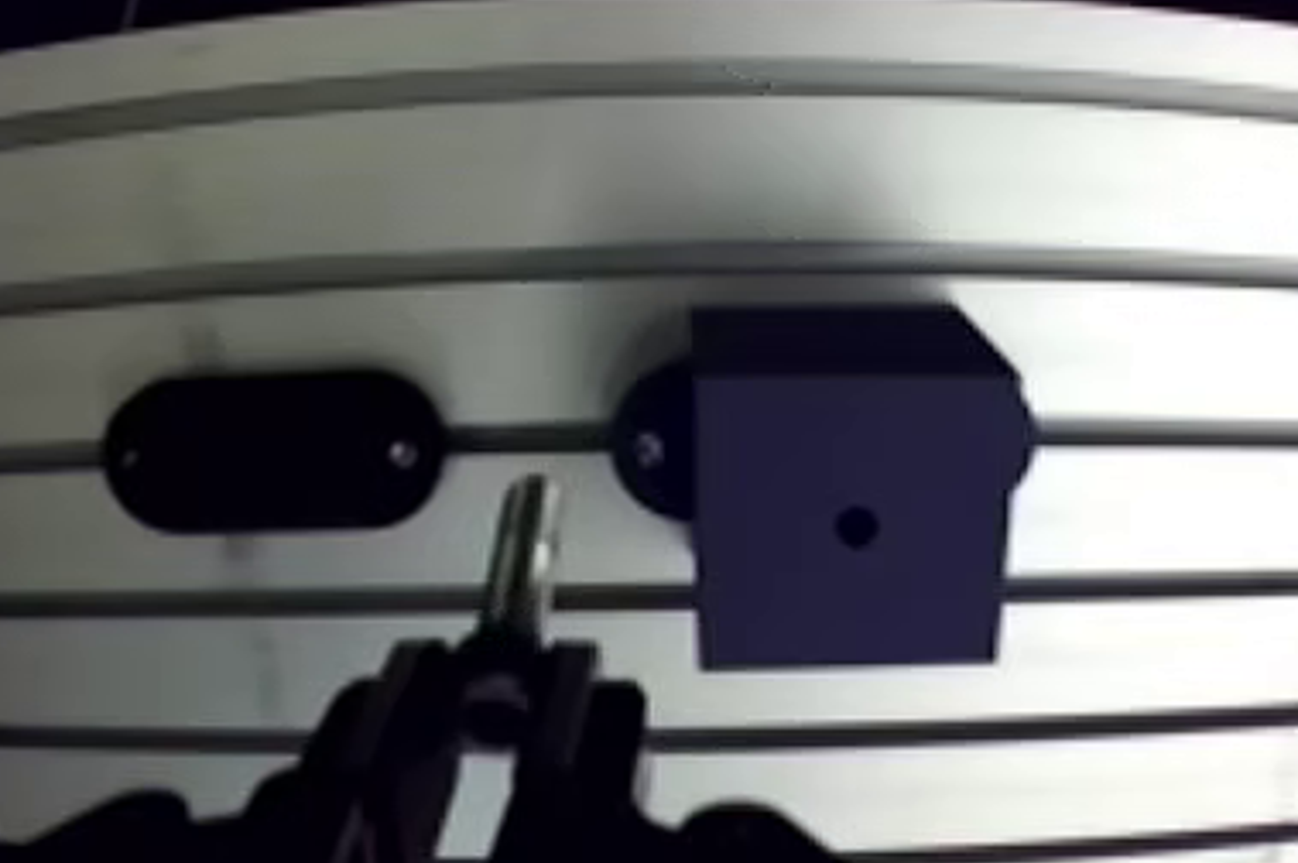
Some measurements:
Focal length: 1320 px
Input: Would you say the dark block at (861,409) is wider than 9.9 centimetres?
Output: no
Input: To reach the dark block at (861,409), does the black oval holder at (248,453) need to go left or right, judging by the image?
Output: right
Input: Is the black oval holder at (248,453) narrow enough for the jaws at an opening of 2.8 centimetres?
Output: no
